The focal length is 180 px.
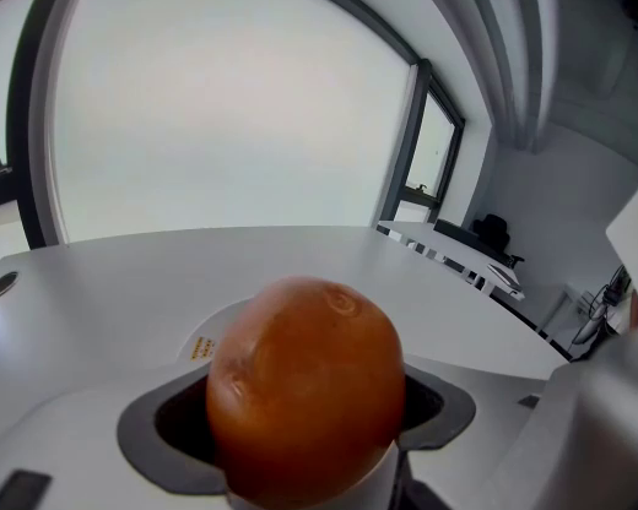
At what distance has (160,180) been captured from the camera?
18.29 inches

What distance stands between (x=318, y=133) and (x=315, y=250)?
65.5 cm

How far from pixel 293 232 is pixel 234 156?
436 mm

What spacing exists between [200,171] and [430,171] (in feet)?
5.333

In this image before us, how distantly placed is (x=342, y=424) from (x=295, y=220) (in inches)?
34.12

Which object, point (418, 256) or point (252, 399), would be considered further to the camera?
point (418, 256)

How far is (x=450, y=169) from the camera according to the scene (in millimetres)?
1513

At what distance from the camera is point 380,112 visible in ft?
2.854

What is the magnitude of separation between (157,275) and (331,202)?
88.6 cm

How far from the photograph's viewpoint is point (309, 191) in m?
0.856

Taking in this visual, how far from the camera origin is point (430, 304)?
10.60 inches

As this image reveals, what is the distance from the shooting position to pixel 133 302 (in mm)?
140

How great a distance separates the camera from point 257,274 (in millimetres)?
243

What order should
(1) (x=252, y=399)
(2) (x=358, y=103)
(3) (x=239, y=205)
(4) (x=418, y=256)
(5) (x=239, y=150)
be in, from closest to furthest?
(1) (x=252, y=399)
(4) (x=418, y=256)
(5) (x=239, y=150)
(3) (x=239, y=205)
(2) (x=358, y=103)

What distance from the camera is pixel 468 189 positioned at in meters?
1.442

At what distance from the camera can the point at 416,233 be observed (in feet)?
2.472

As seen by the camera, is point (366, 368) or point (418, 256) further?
point (418, 256)

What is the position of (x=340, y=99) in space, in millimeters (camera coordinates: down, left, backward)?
(-705, -108, -712)

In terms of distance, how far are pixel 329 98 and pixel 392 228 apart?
0.624 meters

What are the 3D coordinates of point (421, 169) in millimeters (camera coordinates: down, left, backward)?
(-660, -793, -1291)

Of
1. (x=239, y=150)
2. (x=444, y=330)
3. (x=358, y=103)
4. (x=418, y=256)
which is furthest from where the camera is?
(x=358, y=103)

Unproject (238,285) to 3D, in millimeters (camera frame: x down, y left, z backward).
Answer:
(37, 99, -214)

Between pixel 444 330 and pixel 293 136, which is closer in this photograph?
pixel 444 330
